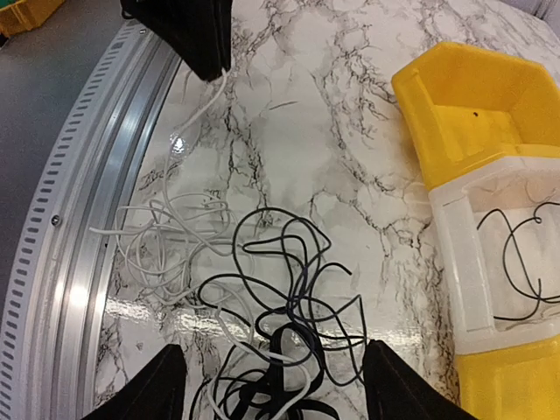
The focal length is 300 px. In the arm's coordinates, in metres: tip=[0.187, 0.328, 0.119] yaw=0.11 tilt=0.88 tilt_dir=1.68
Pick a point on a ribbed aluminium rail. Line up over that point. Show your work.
Ribbed aluminium rail: at (79, 262)
Spot straight below the gripper: (275, 349)
Error right in the picture ≈ -0.168 m
Error up in the picture ≈ 0.059 m
Picture right, in the arm's axes = (cos(yaw), sin(yaw)) = (cos(0.11), sin(0.11)) = (0.994, 0.110)
Picture up, in the arm's axes = (-sin(yaw), cos(yaw)) = (-0.110, 0.994)
Move = error right * picture right + error up * picture up = -0.168 * (0.994, 0.110) + 0.059 * (-0.110, 0.994) = (-0.173, 0.040) m
Target = tip + move = (0.187, 0.328) + (-0.173, 0.040) = (0.014, 0.368) m
Length of the move = sqrt((-0.173)^2 + 0.040^2) = 0.178 m
Already lined up (within 0.02 m)? 0.178 >= 0.02, so no
